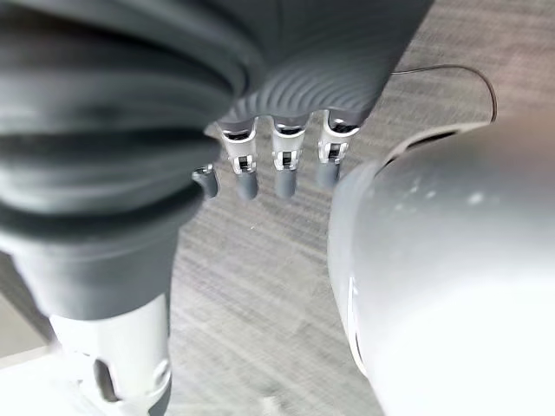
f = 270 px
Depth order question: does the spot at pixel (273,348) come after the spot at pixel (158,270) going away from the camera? Yes.
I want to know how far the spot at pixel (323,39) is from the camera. 7.6 cm.
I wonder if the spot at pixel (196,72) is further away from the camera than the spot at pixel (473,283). No.
